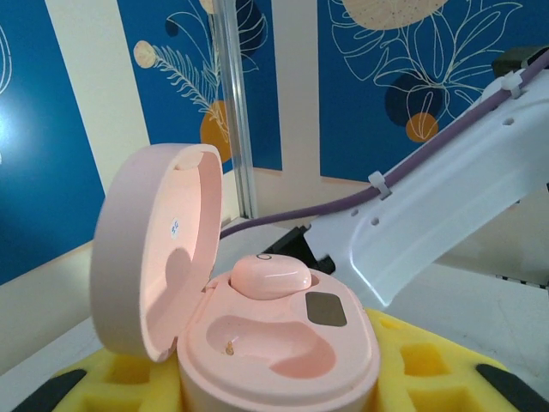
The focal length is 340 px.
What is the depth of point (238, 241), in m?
0.836
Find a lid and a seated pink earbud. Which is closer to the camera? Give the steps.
Lid: pixel (140, 268), depth ≈ 4.9 cm
Seated pink earbud: pixel (263, 276), depth ≈ 8.4 cm
Depths: 4.9 < 8.4
Closer to the camera: lid
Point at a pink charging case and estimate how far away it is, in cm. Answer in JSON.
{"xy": [300, 351], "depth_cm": 6.7}
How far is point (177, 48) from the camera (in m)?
0.721
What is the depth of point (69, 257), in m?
0.598
